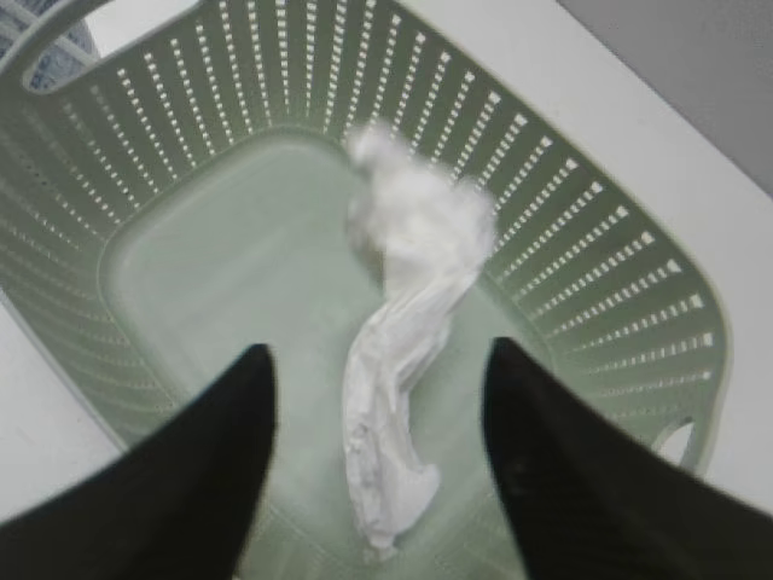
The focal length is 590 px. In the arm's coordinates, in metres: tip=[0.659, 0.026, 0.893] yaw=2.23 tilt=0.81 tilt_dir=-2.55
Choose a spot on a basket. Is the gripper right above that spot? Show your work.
Basket: pixel (178, 184)
Going straight down, the gripper lands at: (358, 443)
Offset right in the picture ≈ -0.076 m
Offset up in the picture ≈ 0.107 m
Picture right, in the arm's axes = (cos(yaw), sin(yaw)) = (cos(2.23), sin(2.23)) = (-0.612, 0.790)
Picture up, in the arm's axes = (-sin(yaw), cos(yaw)) = (-0.790, -0.612)
Move = offset right * picture right + offset up * picture up = -0.076 * (-0.612, 0.790) + 0.107 * (-0.790, -0.612) = (-0.038, -0.126) m
Target = tip + move = (0.659, 0.026) + (-0.038, -0.126) = (0.621, -0.100) m
Distance to move = sqrt((-0.038)^2 + (-0.126)^2) = 0.132 m
Lined up (within 0.02 m)? 0.132 >= 0.02, so no
